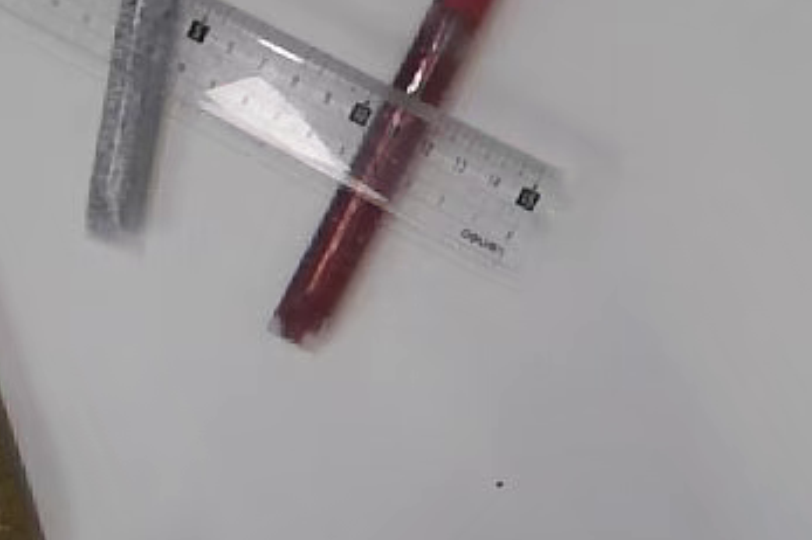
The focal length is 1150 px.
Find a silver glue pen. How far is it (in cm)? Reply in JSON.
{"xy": [139, 87], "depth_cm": 31.3}
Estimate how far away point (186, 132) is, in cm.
32.6
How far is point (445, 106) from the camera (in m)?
0.316
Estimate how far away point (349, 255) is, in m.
0.309
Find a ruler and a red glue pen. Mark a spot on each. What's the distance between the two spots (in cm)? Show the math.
Ruler: at (476, 192), depth ≈ 30.1 cm
Red glue pen: at (326, 274), depth ≈ 30.8 cm
Gap across the image ≈ 4.5 cm
Depth gap = 30.8 - 30.1 = 0.7 cm
Distance = √(gap across the image² + depth gap²) = √(4.5² + 0.7²) = 4.6 cm
